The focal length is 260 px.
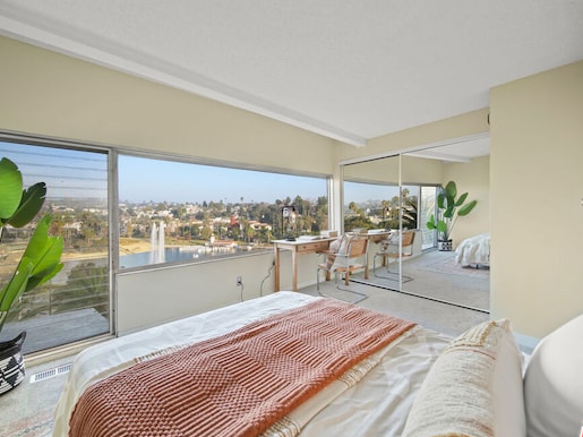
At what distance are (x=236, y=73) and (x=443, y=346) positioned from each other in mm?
2539

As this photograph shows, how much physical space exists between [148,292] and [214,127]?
2064mm

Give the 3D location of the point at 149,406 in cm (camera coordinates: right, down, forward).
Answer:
(-47, 61, 82)

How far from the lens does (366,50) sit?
2.10m

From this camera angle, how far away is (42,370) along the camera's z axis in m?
1.93

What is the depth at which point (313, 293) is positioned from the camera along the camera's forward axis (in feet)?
13.5

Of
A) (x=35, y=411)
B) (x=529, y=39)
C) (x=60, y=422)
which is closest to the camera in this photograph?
(x=60, y=422)

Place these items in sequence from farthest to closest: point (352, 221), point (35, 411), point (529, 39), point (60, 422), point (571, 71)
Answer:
point (352, 221) → point (571, 71) → point (529, 39) → point (35, 411) → point (60, 422)

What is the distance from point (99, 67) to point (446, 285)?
5199 millimetres

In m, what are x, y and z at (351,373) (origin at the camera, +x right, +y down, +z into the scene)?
(0.23, 0.62, 1.08)

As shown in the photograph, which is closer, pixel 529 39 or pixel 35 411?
pixel 35 411

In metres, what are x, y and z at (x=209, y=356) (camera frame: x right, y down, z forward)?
(-0.36, 0.60, 1.12)

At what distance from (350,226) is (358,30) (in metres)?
3.54

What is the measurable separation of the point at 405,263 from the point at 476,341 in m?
4.07

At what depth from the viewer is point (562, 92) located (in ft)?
8.24

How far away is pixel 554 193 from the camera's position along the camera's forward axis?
2.59 metres

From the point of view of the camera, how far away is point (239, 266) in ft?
11.5

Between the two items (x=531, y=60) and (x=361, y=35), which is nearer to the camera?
(x=361, y=35)

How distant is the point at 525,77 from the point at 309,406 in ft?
11.1

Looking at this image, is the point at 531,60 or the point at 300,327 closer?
the point at 300,327

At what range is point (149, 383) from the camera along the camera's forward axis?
0.92 metres

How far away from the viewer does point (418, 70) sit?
2446mm

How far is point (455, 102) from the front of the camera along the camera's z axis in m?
3.13
